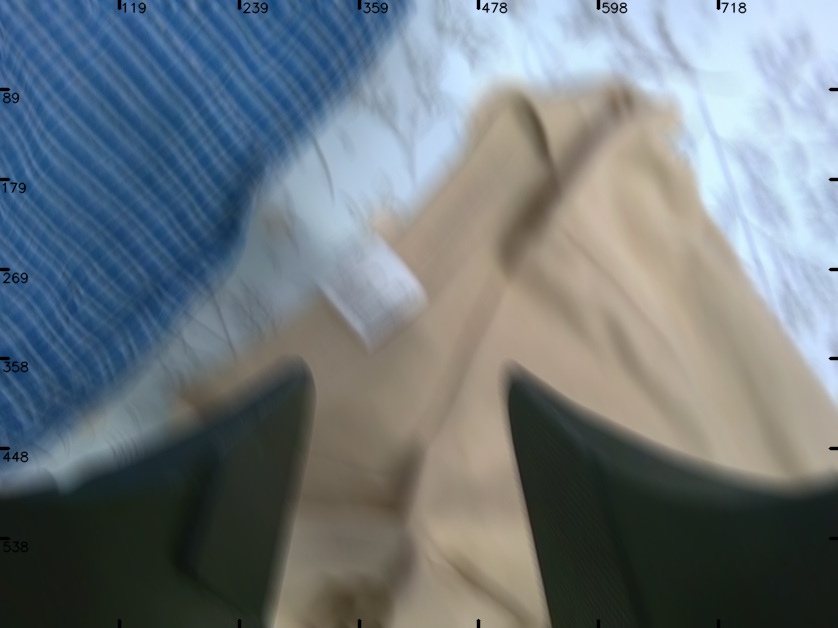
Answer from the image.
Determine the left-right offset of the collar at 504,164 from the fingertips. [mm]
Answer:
right: 40
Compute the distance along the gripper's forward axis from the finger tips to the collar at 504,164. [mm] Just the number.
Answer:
101
